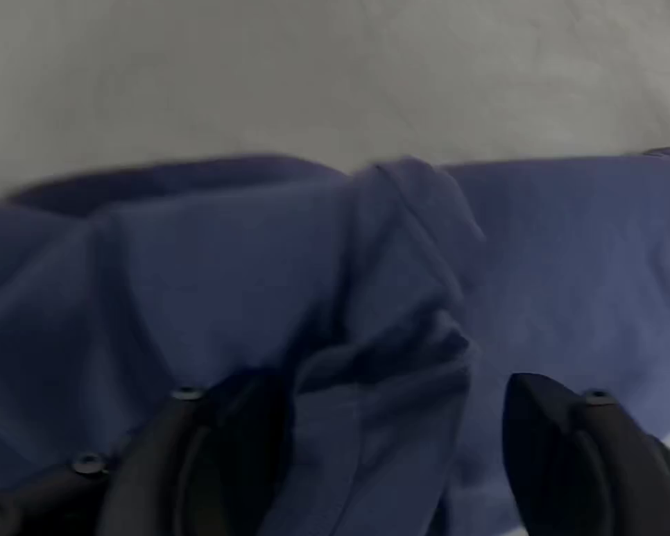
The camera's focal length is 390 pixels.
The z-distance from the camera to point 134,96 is 16 centimeters.
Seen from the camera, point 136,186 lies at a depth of 14 centimeters.
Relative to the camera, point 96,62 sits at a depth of 16 centimeters.
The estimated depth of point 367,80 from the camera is 18 centimeters.
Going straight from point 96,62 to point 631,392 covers 30 centimeters.
